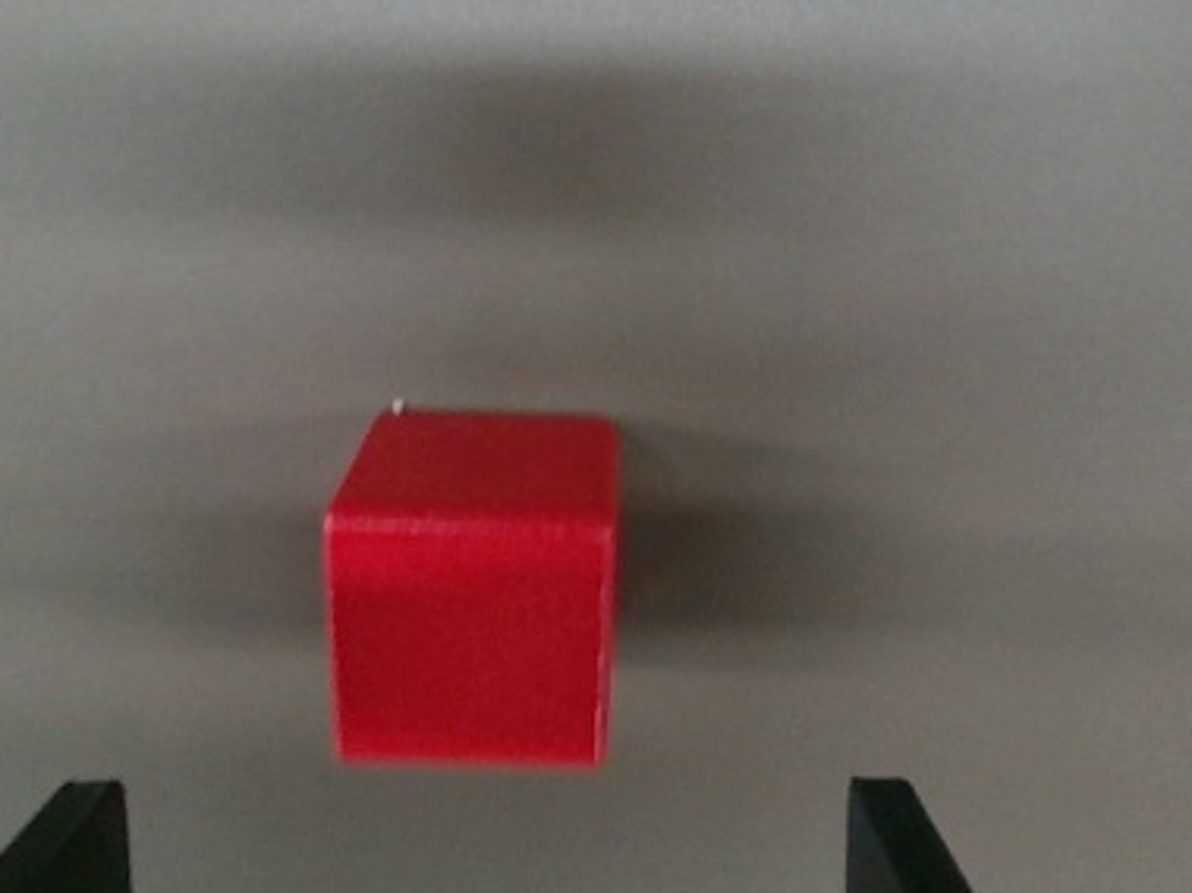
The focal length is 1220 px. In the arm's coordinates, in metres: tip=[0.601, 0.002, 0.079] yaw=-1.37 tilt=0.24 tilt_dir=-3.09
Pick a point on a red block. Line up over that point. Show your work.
Red block: at (467, 586)
Spot straight below the gripper: (513, 636)
Gap right in the image ≈ -0.007 m
Gap up in the image ≈ 0.010 m
Image right, in the arm's axes = (cos(yaw), sin(yaw)) = (cos(-1.37), sin(-1.37)) = (0.199, -0.980)
Image up, in the arm's axes = (-sin(yaw), cos(yaw)) = (0.980, 0.199)
Move = gap right × image right + gap up × image up = -0.007 × (0.199, -0.980) + 0.010 × (0.980, 0.199) = (0.008, 0.009) m
Goal = tip + move = (0.601, 0.002) + (0.008, 0.009) = (0.609, 0.011) m
Distance to move = √(0.008² + 0.009²) = 0.012 m
Lined up already (within 0.02 m)? 0.012 < 0.02, so yes
